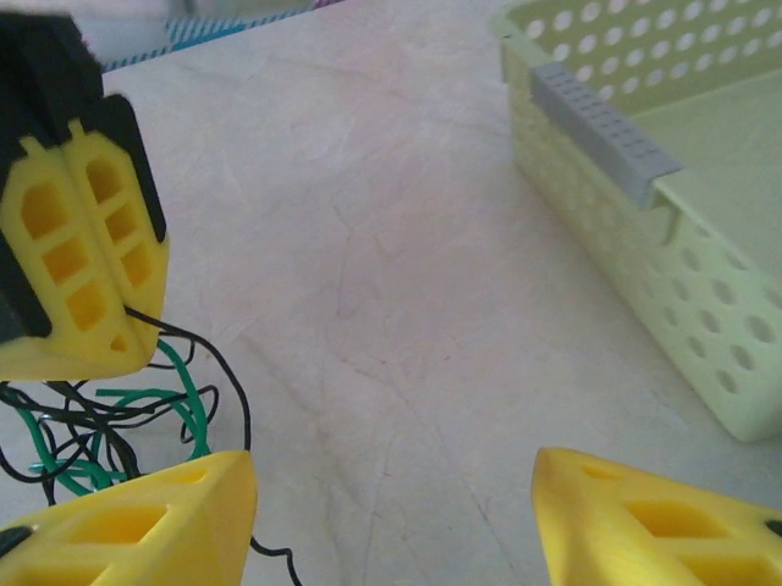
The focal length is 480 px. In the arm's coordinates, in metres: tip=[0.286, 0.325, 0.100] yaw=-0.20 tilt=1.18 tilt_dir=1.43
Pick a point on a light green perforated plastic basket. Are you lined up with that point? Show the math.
Light green perforated plastic basket: at (684, 281)
Going straight down, the gripper lands at: (430, 572)
Offset right in the picture ≈ 0.093 m
Offset up in the picture ≈ 0.071 m
Picture right, in the arm's axes = (cos(yaw), sin(yaw)) = (cos(-0.20), sin(-0.20)) = (0.980, -0.199)
Picture up, in the arm's axes = (-sin(yaw), cos(yaw)) = (0.199, 0.980)
Move = offset right × picture right + offset up × picture up = 0.093 × (0.980, -0.199) + 0.071 × (0.199, 0.980) = (0.105, 0.051) m
Target = tip + move = (0.286, 0.325) + (0.105, 0.051) = (0.391, 0.376) m
Distance to move = √(0.105² + 0.051²) = 0.117 m
Lined up (within 0.02 m)? 0.117 ≥ 0.02, so no
